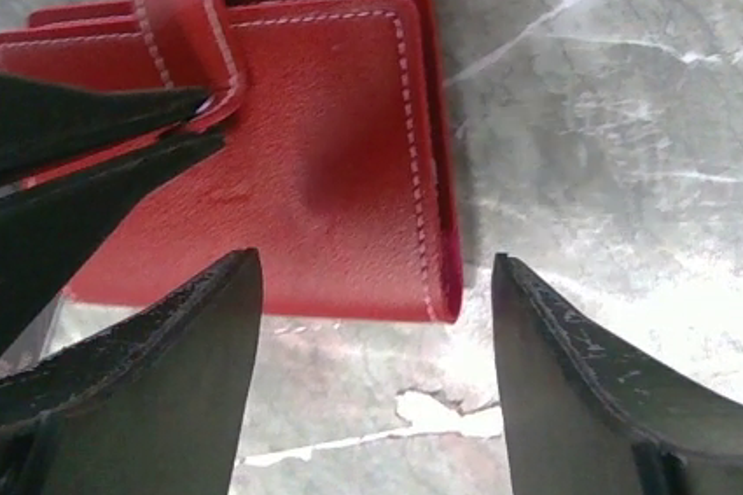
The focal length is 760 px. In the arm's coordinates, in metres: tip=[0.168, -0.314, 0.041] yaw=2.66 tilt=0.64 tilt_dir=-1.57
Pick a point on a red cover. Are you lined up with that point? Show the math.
Red cover: at (322, 189)
Spot straight below the gripper: (396, 245)
Error right in the picture: about -0.017 m
Error up in the picture: about 0.010 m
Picture right, in the arm's axes = (cos(yaw), sin(yaw)) = (cos(2.66), sin(2.66)) = (-0.886, 0.463)
Picture up, in the arm's axes = (-sin(yaw), cos(yaw)) = (-0.463, -0.886)
Move = error right * picture right + error up * picture up = -0.017 * (-0.886, 0.463) + 0.010 * (-0.463, -0.886) = (0.010, -0.017) m
Goal = tip + move = (0.168, -0.314) + (0.010, -0.017) = (0.178, -0.331) m
Length of the move = sqrt(0.010^2 + (-0.017)^2) = 0.01972 m
Lined up (within 0.02 m)? 0.01972 < 0.02, so yes
